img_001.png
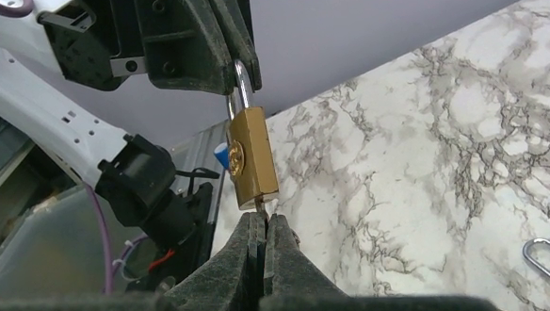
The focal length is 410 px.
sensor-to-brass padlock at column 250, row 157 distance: 14.4 centimetres
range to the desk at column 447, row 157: 42.8 centimetres
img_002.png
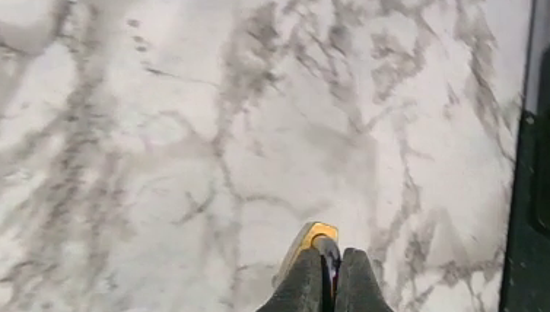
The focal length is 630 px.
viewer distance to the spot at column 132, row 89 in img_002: 36.9 centimetres
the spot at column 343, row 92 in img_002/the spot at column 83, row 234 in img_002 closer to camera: The spot at column 83, row 234 in img_002
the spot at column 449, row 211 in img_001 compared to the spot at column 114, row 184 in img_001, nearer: The spot at column 449, row 211 in img_001
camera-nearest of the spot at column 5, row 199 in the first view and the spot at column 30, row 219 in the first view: The spot at column 30, row 219 in the first view
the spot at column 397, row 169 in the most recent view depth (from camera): 40.7 centimetres
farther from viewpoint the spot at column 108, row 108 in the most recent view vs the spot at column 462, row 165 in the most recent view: The spot at column 462, row 165 in the most recent view
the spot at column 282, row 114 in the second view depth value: 39.7 centimetres
